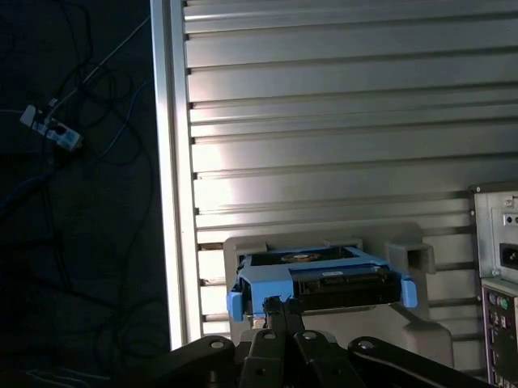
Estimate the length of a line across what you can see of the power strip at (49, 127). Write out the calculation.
Real span ≈ 23.9 cm
Edges: (23, 112), (80, 146)
Apparent span = sqrt((80 - 23)^2 + (146 - 112)^2) = 66 px
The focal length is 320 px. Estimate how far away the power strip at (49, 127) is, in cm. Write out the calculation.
Depth = focal length * real span / apparent span = 320 * 23.9 / 66 = 115.9 cm
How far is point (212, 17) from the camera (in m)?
0.361
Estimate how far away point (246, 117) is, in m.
0.359
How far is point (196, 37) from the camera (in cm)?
36.2
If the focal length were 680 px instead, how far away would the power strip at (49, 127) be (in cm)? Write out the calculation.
Depth = focal length * real span / apparent span = 680 * 23.9 / 66 = 246.2 cm
